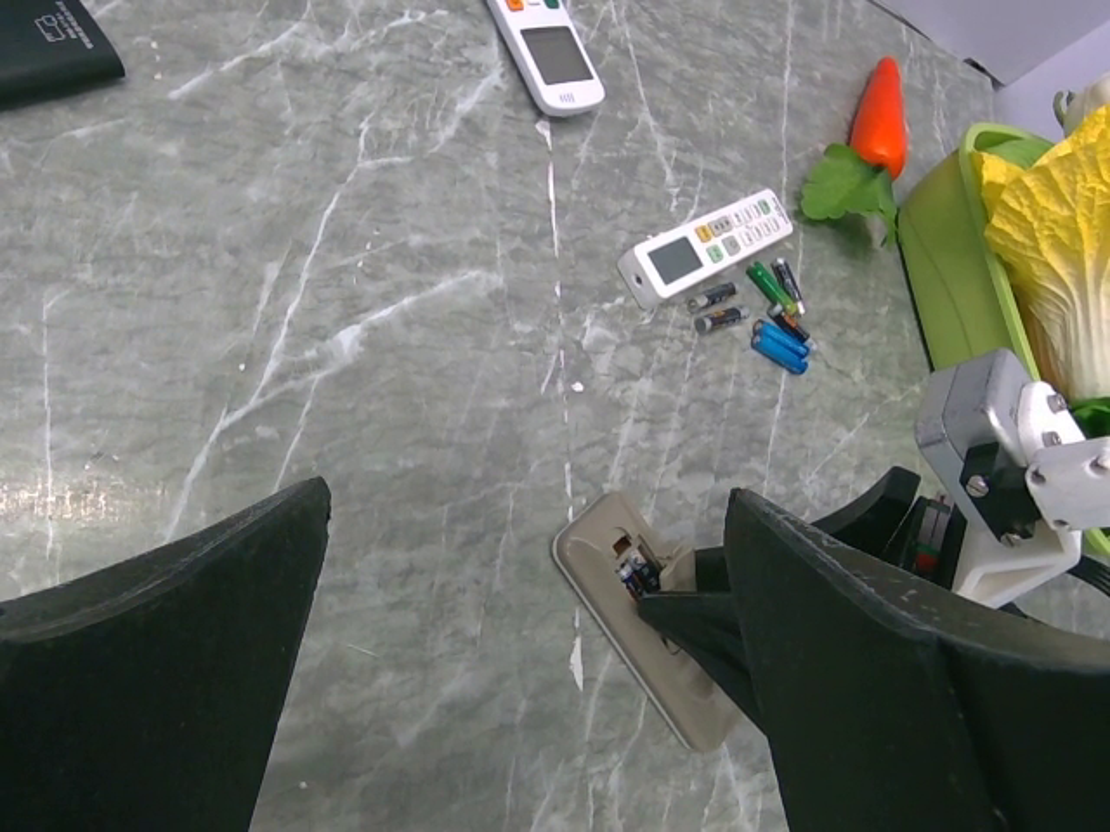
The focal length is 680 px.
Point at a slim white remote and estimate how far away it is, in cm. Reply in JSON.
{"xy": [538, 30], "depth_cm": 39.1}
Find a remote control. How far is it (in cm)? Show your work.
Pixel: (672, 260)
Edge pixels: (692, 221), (718, 272)
Size in the image = √((718 − 692)² + (272 − 221)²) = 57 px
True size ≈ 3.5 cm
Depth = focal length × true size / size in the image = 680 × 3.5 / 57 = 41.8 cm
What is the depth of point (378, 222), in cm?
33.0
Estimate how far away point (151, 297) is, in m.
0.270
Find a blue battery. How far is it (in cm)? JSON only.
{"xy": [769, 347], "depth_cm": 43.9}
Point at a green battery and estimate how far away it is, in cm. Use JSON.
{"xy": [765, 281], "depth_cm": 45.5}
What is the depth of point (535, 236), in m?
0.376
